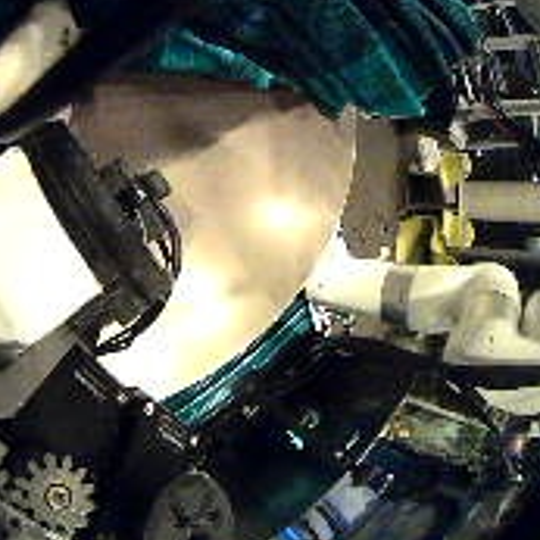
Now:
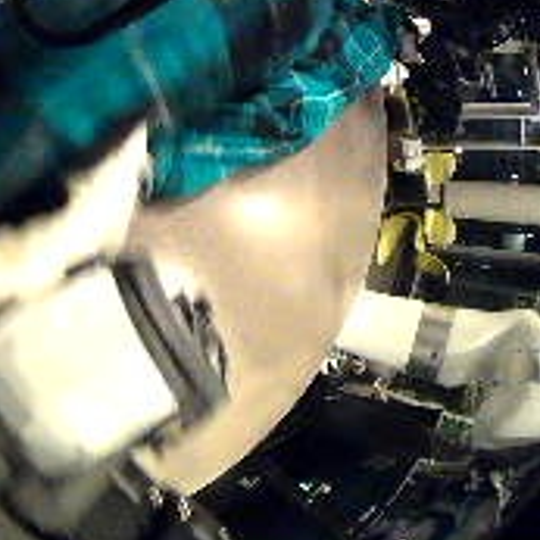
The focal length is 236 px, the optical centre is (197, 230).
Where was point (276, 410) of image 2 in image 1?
[261, 315]
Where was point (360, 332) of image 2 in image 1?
[335, 284]
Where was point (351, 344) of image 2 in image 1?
[329, 297]
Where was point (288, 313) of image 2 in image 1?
[262, 238]
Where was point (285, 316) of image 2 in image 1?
[260, 239]
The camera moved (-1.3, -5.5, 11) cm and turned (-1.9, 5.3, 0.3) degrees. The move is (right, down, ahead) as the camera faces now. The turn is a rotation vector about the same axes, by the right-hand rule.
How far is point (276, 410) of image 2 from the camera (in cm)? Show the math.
Match in image 1: (261, 315)
Lens distortion: too large to triangulate
Estimated depth: about 15.1 cm
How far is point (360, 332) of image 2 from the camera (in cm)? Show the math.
Match in image 1: (335, 284)
Lens distortion: too large to triangulate
Estimated depth: about 25.0 cm
